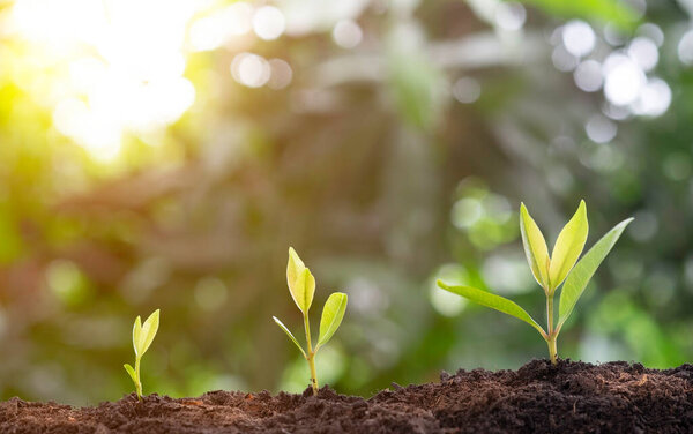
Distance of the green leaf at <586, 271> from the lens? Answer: 41.4 centimetres
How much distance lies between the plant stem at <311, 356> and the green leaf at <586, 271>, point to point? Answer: 11.4 centimetres
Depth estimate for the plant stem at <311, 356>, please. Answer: 41.9 centimetres
